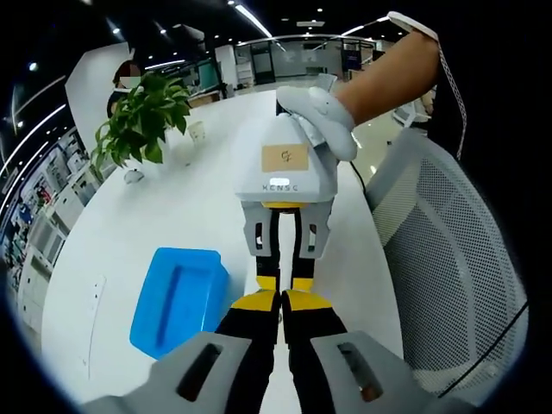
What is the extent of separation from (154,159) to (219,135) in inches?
12.54

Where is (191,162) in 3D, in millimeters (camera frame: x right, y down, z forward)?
(-294, -148, 543)

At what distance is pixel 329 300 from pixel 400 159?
257 millimetres

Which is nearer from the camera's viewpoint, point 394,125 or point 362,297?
point 362,297

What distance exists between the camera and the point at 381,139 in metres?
2.04

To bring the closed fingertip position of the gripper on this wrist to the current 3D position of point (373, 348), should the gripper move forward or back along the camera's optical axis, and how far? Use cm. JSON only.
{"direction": "back", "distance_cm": 7.2}

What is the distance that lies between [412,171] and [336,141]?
22.7cm

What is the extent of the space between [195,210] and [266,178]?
31.0 cm

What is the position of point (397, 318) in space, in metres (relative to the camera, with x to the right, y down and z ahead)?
(0.157, 0.149, 0.170)

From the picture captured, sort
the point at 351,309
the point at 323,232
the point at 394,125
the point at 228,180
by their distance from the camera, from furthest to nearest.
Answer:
the point at 394,125 > the point at 228,180 > the point at 351,309 > the point at 323,232

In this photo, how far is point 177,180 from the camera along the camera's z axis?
1.566 feet

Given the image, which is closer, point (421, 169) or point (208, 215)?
point (421, 169)

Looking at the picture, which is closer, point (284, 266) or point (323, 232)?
point (323, 232)

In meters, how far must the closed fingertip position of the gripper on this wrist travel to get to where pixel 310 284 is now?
0.07

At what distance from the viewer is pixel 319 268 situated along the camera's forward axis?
0.812ft

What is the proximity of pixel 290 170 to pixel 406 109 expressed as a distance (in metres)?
2.06

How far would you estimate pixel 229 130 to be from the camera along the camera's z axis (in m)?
0.70

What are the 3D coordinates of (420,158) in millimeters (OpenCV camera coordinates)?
(230, -79, 223)

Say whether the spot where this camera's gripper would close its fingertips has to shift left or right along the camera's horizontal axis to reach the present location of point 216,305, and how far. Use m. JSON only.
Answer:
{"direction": "left", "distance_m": 0.085}

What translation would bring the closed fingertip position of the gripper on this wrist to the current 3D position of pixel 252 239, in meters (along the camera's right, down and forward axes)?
(-0.030, -0.027, 0.057)

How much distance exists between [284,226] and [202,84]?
1.66m

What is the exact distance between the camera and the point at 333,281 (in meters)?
0.23

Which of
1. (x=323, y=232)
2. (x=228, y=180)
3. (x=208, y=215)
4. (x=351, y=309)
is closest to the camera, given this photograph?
(x=323, y=232)

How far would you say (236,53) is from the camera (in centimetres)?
454.3

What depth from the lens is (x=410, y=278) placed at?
9.12 inches

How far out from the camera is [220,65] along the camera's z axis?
1.27m

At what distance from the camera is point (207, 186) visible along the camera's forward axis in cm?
42.7
